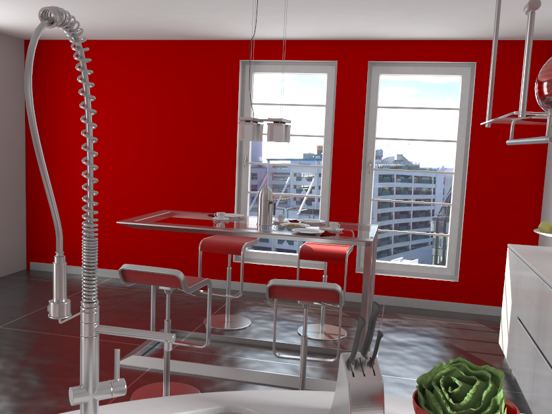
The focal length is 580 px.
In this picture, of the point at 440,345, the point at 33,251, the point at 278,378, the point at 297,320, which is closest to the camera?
the point at 278,378

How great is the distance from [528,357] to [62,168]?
16.8 ft

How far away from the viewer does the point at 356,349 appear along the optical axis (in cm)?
136

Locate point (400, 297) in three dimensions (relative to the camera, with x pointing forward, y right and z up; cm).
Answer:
(586, 125, -91)

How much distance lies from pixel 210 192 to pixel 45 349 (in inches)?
98.0

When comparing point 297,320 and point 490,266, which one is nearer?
point 297,320

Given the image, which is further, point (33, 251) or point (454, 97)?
point (33, 251)

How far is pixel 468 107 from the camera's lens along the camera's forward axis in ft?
18.6

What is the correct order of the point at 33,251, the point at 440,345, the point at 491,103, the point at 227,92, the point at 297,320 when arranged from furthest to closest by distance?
1. the point at 33,251
2. the point at 227,92
3. the point at 297,320
4. the point at 440,345
5. the point at 491,103

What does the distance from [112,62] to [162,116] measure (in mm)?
810

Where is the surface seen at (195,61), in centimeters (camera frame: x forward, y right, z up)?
(608, -84, 151)

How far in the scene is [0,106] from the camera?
6167 mm

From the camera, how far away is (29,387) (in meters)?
3.59

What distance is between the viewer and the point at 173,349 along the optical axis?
435 cm

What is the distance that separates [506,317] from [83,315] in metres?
3.73

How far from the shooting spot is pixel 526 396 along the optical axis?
11.6 feet

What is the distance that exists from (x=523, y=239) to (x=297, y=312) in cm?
225

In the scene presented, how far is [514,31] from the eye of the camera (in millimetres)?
5027

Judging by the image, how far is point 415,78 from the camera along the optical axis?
18.9ft

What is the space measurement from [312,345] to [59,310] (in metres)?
3.45

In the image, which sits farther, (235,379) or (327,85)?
(327,85)

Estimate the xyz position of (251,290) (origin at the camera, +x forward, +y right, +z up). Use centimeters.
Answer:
(617, -26, -89)

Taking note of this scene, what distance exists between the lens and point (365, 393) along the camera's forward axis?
54.0 inches
